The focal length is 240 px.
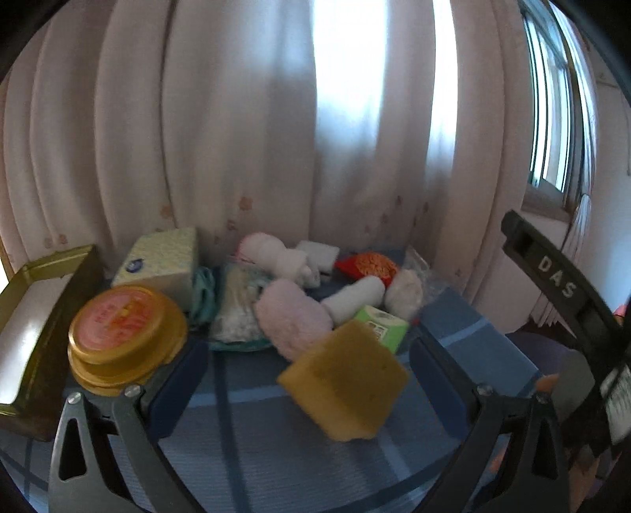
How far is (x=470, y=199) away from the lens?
0.845 ft

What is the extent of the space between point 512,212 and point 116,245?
43.6 centimetres

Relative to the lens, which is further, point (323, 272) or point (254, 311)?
point (323, 272)

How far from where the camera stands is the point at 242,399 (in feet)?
0.519

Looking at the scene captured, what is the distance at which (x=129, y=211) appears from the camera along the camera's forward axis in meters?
0.250

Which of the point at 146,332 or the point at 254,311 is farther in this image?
the point at 254,311

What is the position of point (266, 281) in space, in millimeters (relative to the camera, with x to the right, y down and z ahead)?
(-43, 12, 246)

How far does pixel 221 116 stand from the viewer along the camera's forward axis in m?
0.226

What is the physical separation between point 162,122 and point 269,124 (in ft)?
0.444

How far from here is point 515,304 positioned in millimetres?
713

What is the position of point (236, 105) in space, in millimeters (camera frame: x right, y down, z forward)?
(-82, -187, 220)

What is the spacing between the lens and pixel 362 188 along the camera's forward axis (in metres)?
0.333

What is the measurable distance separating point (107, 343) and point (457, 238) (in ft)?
1.318

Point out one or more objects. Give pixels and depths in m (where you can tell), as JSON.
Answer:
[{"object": "gold round tin", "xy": [124, 339], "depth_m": 0.128}, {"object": "pink fluffy cloth", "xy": [290, 315], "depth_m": 0.182}, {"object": "gold rectangular tin", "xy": [36, 311]}, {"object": "yellow sponge", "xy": [345, 381]}, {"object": "green tissue pack", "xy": [381, 326], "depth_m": 0.199}, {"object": "pale tissue box", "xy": [159, 261], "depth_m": 0.219}]

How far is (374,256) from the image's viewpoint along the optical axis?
0.957ft

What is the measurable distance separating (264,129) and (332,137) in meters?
0.090

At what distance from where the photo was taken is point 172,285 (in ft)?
0.695

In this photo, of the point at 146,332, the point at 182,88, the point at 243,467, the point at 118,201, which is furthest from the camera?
the point at 118,201
